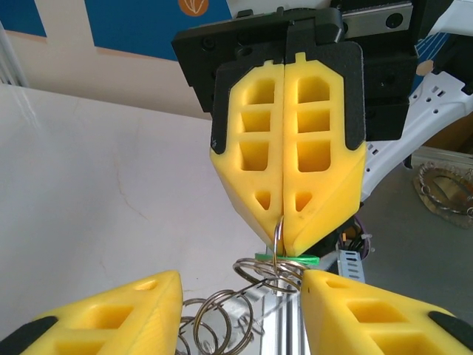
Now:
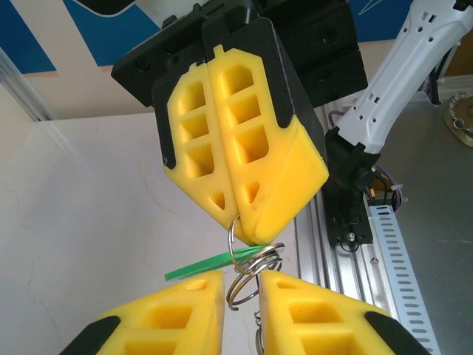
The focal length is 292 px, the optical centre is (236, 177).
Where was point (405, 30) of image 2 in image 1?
[415, 97]
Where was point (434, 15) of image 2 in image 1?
[443, 91]
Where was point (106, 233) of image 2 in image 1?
[62, 223]
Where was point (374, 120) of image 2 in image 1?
[368, 170]
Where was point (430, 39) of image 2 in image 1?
[435, 111]
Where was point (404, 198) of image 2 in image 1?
[372, 248]
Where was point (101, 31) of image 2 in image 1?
[109, 12]
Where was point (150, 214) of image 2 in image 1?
[116, 213]
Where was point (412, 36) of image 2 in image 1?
[420, 104]
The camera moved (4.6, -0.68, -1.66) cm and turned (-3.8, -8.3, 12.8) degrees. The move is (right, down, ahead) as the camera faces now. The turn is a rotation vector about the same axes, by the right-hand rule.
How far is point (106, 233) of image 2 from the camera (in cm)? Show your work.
Same point in image 1: (62, 223)
Lens distortion: small
With the camera's turn undone = (62, 223) rotated by (3.8, 8.3, -12.8) degrees = (127, 231)
Parallax in x = 127 - 106 = 21 px
Pixels from centre = 127 - 236 = -109 px
Depth = (focal length * move right - pixels from centre * move ahead) / parallax = (292 * 4.6 - (-109) * (-1.66)) / 21 = (1343.2 - 180.94) / 21 = 1162.26 / 21 = 55.3 cm
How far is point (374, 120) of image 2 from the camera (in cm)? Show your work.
Same point in image 1: (368, 170)
Lens distortion: small
With the camera's turn undone = (368, 170) rotated by (3.8, 8.3, -12.8) degrees = (416, 113)
Parallax in x = 416 - 374 = 42 px
Pixels from centre = 416 - 236 = 180 px
Depth = (focal length * move right - pixels from centre * move ahead) / parallax = (292 * 4.6 - 180 * (-1.66)) / 42 = (1343.2 - (-298.8)) / 42 = 1642 / 42 = 39.1 cm
